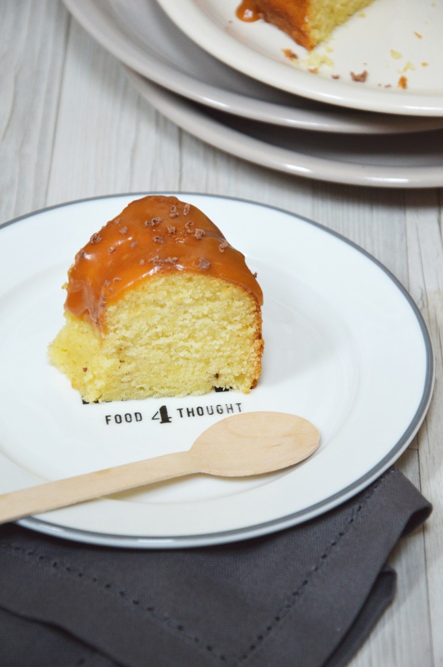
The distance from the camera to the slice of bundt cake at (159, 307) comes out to 18.9 inches.
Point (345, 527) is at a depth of 17.1 inches.
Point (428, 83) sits 24.1 inches from the camera.
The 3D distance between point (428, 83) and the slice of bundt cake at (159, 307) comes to 8.9 inches.
